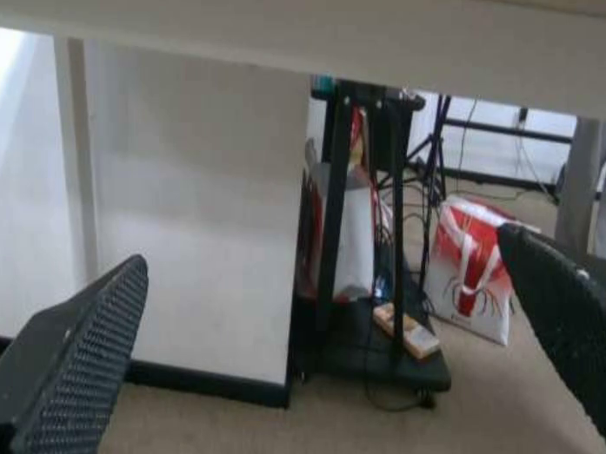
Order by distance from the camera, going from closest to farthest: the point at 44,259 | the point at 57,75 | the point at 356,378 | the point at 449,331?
the point at 57,75
the point at 44,259
the point at 356,378
the point at 449,331

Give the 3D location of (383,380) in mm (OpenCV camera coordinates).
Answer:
(204, 289, 1073)

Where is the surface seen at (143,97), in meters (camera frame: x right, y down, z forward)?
(-0.315, -0.193, 0.827)

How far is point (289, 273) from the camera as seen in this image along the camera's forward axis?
93.2cm

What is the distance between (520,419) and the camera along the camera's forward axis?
1.121 m

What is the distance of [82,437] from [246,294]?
0.870 m

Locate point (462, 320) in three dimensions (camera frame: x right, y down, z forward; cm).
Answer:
(52.6, 23.3, 141.8)

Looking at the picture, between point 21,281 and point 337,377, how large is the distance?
2.529ft

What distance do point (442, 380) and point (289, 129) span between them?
619 mm

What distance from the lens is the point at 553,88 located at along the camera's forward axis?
0.244m

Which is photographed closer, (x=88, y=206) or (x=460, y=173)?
(x=88, y=206)

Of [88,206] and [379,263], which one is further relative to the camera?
[379,263]

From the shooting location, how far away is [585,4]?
19.7cm

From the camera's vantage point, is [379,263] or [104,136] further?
[379,263]

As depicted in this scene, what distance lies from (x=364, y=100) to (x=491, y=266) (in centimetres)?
65.9

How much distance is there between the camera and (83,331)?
83 mm

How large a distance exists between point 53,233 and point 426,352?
934 mm

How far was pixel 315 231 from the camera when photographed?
3.843 ft

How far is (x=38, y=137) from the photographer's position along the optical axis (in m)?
0.853

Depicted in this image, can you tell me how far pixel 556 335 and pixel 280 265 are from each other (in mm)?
839

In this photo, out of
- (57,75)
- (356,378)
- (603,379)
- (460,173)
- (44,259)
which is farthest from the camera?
(460,173)

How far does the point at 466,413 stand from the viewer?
111.2cm

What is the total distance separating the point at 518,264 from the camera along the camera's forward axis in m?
0.110
